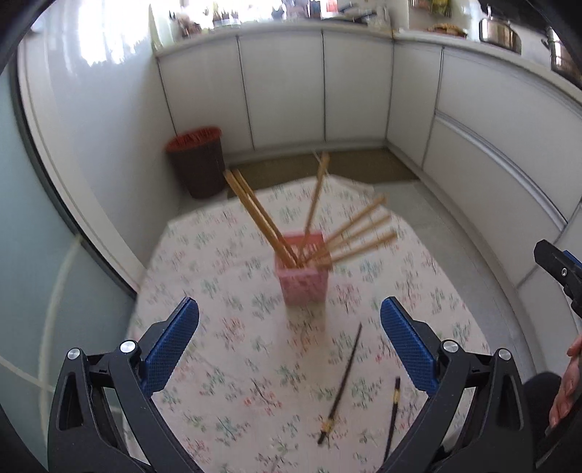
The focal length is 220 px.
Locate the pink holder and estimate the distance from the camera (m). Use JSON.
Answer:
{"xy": [303, 280], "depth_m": 0.307}

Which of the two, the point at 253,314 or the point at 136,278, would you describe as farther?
the point at 136,278

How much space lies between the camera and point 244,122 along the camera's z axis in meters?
1.028

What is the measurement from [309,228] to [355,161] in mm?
1015

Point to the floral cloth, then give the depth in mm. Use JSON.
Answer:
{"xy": [226, 327], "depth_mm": 337}

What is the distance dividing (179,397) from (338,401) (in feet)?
0.790

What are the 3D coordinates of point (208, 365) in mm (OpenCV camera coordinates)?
(-129, 198, 291)

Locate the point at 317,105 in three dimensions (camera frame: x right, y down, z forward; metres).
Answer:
(0.137, -0.691, 1.020)

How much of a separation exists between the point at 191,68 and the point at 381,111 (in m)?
1.041

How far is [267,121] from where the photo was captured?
105.2cm

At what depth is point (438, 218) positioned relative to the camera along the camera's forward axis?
32.85 inches

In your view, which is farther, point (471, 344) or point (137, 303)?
point (137, 303)

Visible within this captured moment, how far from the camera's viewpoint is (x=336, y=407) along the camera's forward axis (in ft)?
0.792

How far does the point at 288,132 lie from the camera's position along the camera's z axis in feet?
3.674

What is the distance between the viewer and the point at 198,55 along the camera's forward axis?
2.332ft

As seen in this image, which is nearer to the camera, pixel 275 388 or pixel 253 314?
pixel 275 388

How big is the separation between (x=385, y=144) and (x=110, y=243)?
1.450 meters

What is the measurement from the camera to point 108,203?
1.505 feet

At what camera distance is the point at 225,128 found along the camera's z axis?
1.035 metres
